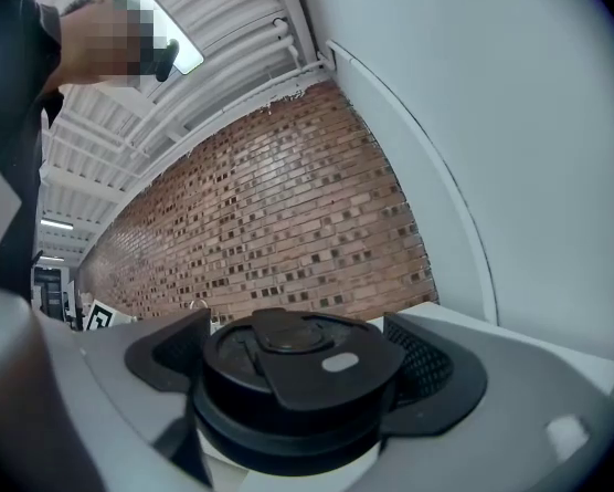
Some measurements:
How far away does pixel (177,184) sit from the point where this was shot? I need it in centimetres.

129.7 centimetres

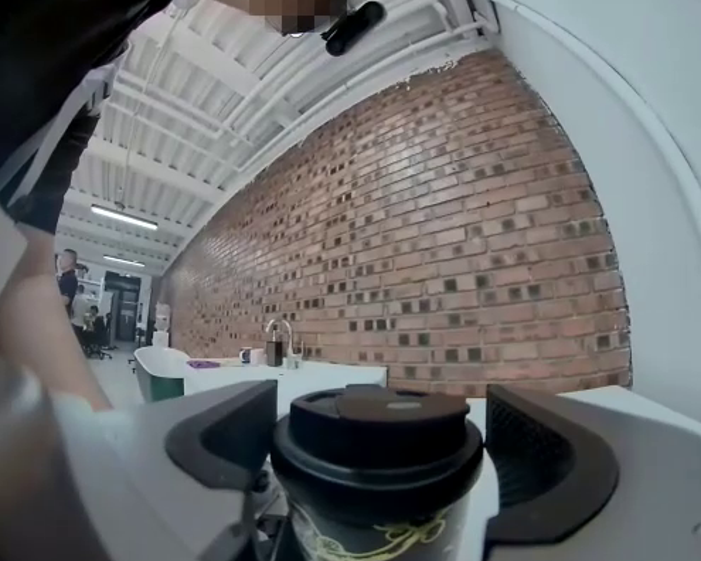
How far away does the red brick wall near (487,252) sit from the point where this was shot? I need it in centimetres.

62.6 centimetres

